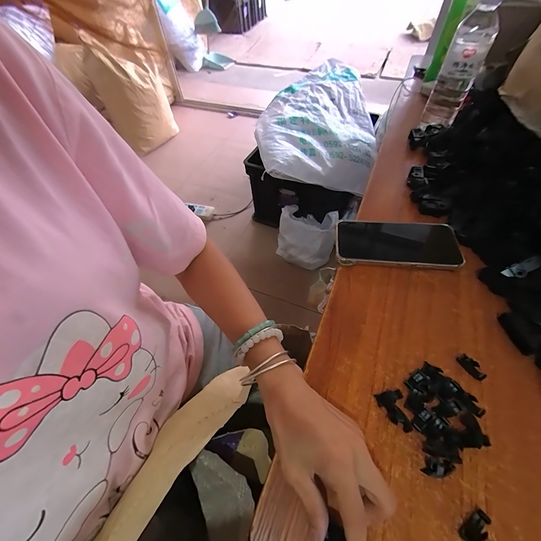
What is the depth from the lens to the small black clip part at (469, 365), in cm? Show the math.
Edge pixels: (459, 355), (484, 379)
Actual size across the line of sight ≈ 3.6 cm
Size in the image = sqrt((484 - 459)^2 + (379 - 355)^2) = 35 px
Focal length ≈ 260 px
Depth = focal length * actual size / size in the image = 260 * 3.6 / 35 = 26.7 cm
